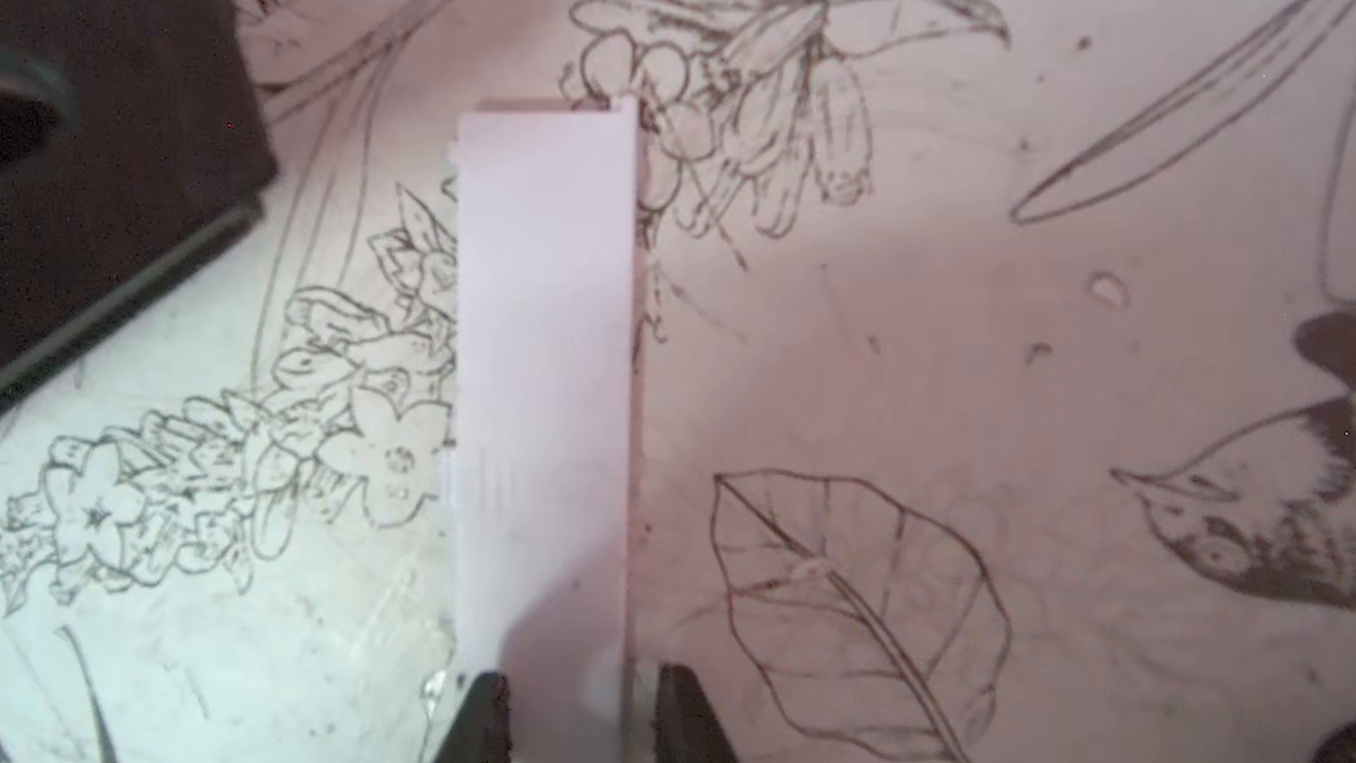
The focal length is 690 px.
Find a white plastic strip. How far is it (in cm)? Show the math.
Location: (543, 164)
Edge pixels: (452, 471), (630, 471)
Apparent size = 630 - 452 = 178 px
True size ≈ 2.6 cm
Depth = focal length * true size / apparent size = 690 * 2.6 / 178 = 10.1 cm
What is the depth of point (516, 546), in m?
0.099
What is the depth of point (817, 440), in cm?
9.2
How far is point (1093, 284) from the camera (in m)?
0.086
